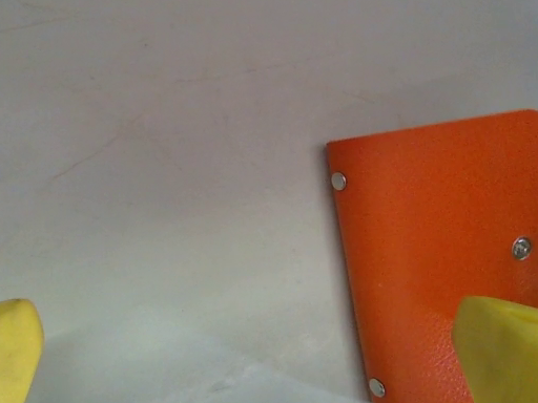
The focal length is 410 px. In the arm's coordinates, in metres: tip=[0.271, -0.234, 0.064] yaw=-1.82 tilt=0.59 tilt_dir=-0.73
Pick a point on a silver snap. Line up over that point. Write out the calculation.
Silver snap: pixel (522, 248)
Spot straight below the gripper: (203, 280)
Error right in the image: about 0.115 m
Error up in the image: about 0.008 m
Image right, in the arm's axes = (cos(yaw), sin(yaw)) = (cos(-1.82), sin(-1.82)) = (-0.247, -0.969)
Image up, in the arm's axes = (-sin(yaw), cos(yaw)) = (0.969, -0.247)
Move = error right * image right + error up * image up = 0.115 * (-0.247, -0.969) + 0.008 * (0.969, -0.247) = (-0.021, -0.113) m
Target = tip + move = (0.271, -0.234) + (-0.021, -0.113) = (0.250, -0.347) m
Distance to move = sqrt((-0.021)^2 + (-0.113)^2) = 0.115 m
Already lined up (within 0.02 m)? 0.115 >= 0.02, so no
